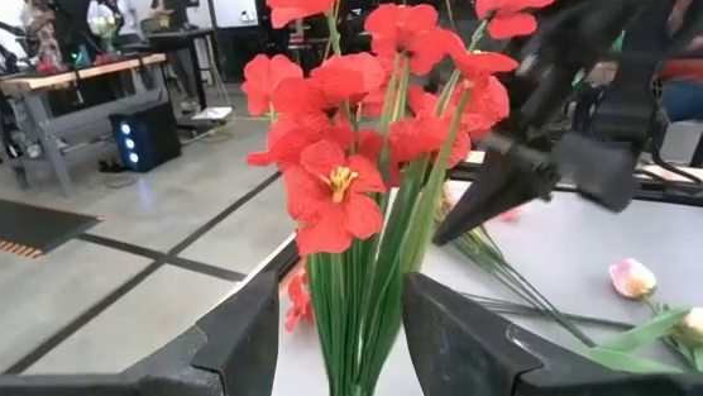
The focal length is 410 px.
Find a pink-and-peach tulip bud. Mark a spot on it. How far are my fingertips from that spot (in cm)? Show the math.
Where the fingertips would meet: pixel (340, 293), depth ≈ 11.0 cm
Pink-and-peach tulip bud: pixel (634, 280), depth ≈ 42.3 cm
Forward = object depth - fingertip depth = 42.3 - 11.0 = 31.3 cm
Right of the fingertips ≈ 33.6 cm
Down from the fingertips ≈ 4.2 cm
Total distance = sqrt(forward^2 + right^2 + down^2) = sqrt(31.3^2 + 33.6^2 + 4.2^2) = 46.1 cm
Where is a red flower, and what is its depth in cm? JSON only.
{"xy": [344, 215], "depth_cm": 12.1}
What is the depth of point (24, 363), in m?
1.60
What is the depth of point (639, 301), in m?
0.42
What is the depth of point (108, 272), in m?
2.12
